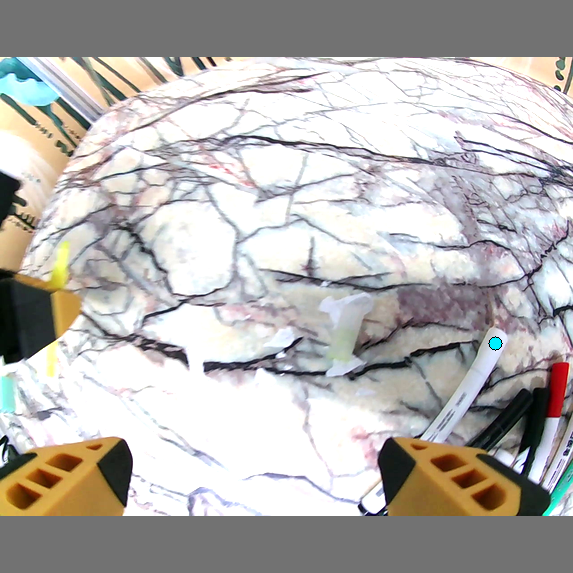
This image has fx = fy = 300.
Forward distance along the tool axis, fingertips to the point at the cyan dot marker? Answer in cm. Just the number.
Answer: 5.0
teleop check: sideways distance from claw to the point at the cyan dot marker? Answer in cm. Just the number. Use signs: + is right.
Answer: 14.4
